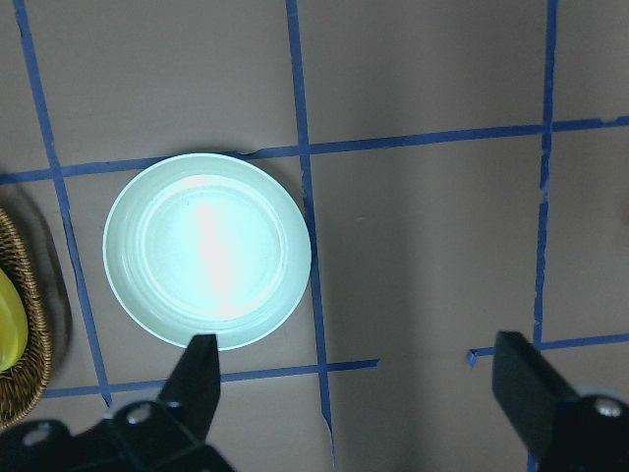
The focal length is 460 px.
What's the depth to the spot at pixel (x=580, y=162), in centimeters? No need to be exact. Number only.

46

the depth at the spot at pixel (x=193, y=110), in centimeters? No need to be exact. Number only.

43

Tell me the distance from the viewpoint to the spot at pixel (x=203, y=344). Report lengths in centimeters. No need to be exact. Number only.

13

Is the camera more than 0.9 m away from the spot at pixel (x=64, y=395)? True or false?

false

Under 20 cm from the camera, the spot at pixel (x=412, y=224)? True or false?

false

